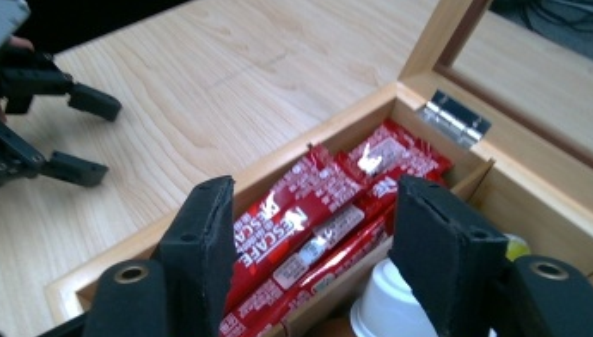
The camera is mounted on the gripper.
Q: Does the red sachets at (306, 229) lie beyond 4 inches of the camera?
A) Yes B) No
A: A
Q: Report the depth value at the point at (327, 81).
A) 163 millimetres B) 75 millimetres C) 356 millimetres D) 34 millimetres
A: C
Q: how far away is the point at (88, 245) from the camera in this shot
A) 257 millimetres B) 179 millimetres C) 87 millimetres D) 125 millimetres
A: A
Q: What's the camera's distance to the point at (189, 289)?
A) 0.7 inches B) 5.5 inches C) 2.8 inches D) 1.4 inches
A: C
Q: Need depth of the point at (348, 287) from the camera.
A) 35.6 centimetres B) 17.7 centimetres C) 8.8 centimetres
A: B
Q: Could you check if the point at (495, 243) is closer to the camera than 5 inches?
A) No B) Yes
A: B
